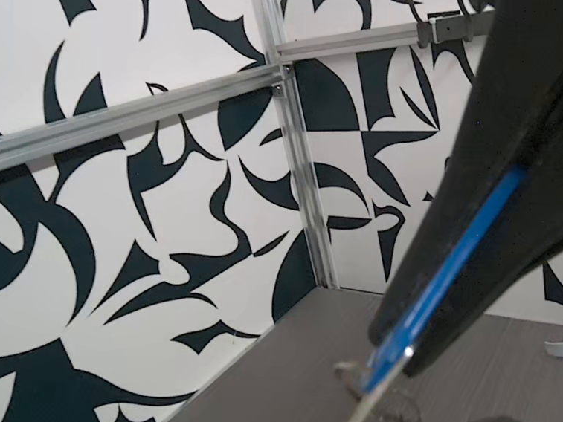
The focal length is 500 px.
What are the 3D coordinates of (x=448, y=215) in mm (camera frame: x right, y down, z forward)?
(30, 1, 85)

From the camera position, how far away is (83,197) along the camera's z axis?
74.9cm

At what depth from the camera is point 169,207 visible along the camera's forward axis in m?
0.84

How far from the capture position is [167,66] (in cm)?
82.7

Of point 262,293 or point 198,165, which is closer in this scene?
point 198,165

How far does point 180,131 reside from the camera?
85.0 centimetres

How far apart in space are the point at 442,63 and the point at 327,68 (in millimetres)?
229

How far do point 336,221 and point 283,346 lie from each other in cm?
26.8

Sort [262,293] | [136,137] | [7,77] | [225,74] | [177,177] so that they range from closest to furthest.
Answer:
[7,77]
[136,137]
[177,177]
[225,74]
[262,293]

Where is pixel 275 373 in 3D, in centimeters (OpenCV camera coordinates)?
(-0.1, 24.5, 83.3)

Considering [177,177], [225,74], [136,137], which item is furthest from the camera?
[225,74]

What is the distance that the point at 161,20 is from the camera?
0.82 m

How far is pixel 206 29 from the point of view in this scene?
87.7 cm

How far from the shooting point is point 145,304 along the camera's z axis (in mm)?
819

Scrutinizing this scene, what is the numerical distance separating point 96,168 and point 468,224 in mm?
730

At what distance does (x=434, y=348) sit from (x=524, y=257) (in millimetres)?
24

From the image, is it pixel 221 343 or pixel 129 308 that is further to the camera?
pixel 221 343

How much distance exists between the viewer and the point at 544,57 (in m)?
0.07

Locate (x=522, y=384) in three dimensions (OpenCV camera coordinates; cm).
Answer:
(32.9, 22.3, 62.5)

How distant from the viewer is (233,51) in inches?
36.27

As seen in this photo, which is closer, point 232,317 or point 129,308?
point 129,308

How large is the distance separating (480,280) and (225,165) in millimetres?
849

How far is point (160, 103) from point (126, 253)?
0.21 metres
